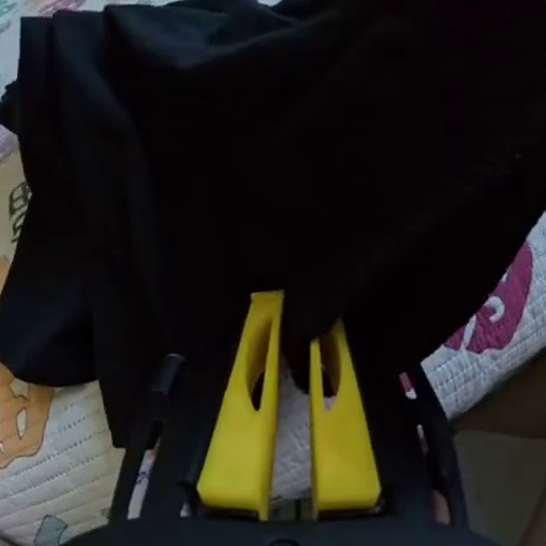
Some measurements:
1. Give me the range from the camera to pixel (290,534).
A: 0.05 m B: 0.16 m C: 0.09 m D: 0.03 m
A: 0.05 m
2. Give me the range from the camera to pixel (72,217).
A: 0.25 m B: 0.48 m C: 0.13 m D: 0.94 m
A: 0.25 m
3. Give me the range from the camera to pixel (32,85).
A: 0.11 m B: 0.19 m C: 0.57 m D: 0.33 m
B: 0.19 m
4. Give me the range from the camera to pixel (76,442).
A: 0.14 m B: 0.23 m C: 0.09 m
B: 0.23 m
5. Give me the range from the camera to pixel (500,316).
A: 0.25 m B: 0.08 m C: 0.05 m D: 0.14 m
A: 0.25 m
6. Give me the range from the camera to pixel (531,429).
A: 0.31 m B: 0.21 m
A: 0.31 m
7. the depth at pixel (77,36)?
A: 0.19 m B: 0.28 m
A: 0.19 m
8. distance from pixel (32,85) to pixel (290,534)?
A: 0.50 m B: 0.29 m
B: 0.29 m
